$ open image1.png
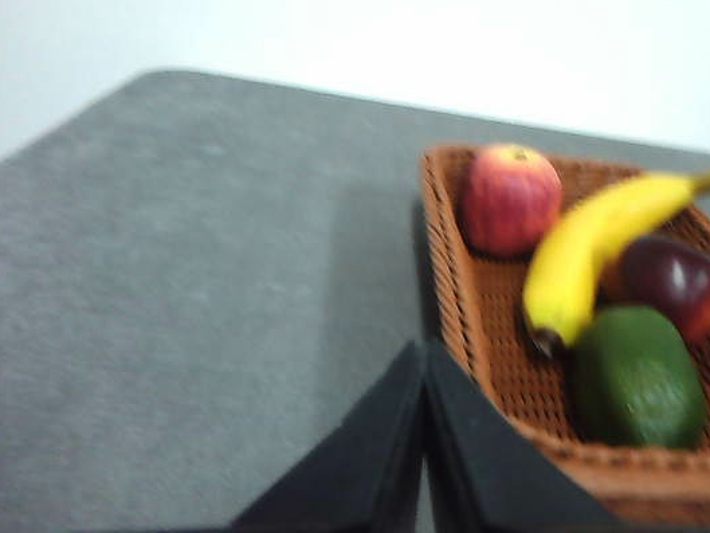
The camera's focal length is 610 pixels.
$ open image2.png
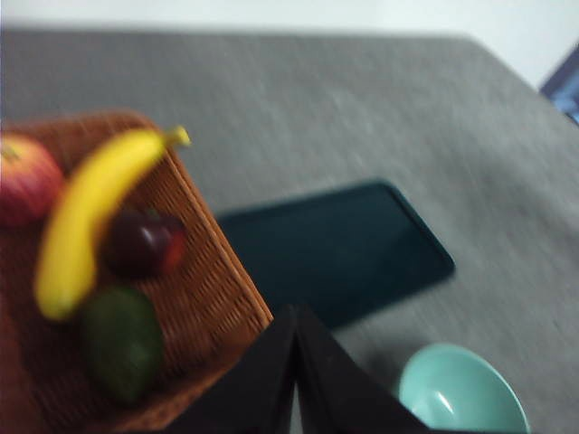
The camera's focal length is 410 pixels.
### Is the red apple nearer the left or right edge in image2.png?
Left

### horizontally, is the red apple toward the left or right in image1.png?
Right

